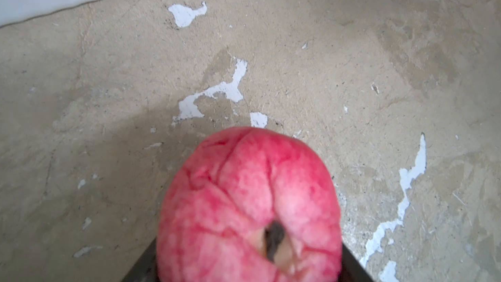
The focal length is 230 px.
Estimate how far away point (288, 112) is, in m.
0.173
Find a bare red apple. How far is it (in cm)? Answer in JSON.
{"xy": [249, 235], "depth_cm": 6.0}
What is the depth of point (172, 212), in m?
0.063
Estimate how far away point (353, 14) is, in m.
0.224
